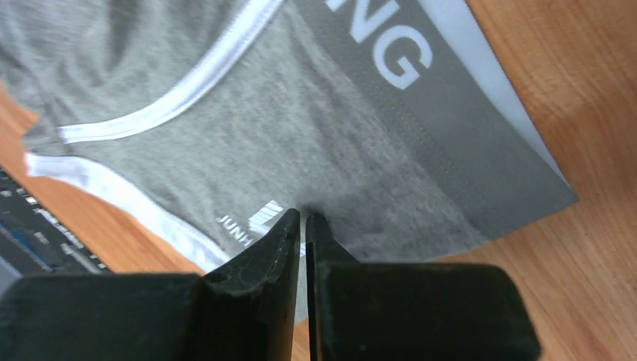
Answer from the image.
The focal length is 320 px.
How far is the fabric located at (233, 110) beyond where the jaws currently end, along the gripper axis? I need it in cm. 2.8 centimetres more.
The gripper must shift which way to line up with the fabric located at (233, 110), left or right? Left, no doubt.
